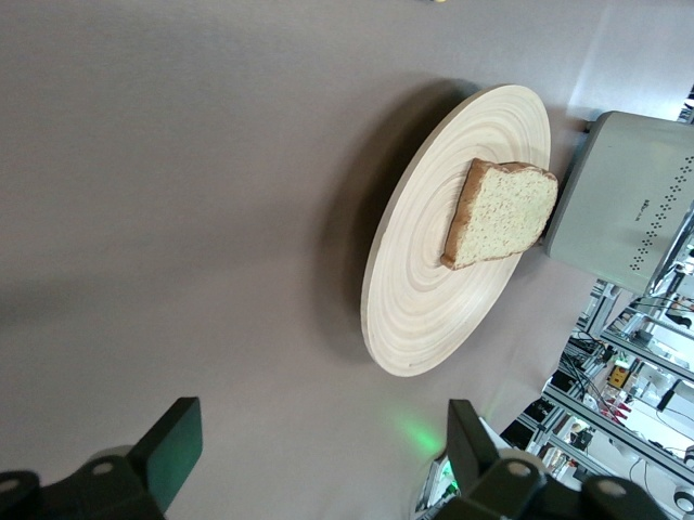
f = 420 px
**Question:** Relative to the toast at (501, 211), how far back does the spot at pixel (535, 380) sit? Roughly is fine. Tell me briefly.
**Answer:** Around 79 centimeters, I think.

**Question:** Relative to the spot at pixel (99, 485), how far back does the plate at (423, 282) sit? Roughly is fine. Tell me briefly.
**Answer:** Around 34 centimeters, I think.

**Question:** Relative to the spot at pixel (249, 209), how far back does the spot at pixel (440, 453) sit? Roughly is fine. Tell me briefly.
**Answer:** Around 55 centimeters, I think.

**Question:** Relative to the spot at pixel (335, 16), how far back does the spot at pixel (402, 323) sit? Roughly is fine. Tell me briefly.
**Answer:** Around 17 centimeters, I think.

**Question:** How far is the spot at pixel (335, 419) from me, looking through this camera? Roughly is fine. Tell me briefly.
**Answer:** About 46 centimeters.

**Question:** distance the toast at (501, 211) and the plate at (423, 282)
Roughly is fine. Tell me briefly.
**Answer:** I get 11 centimeters.

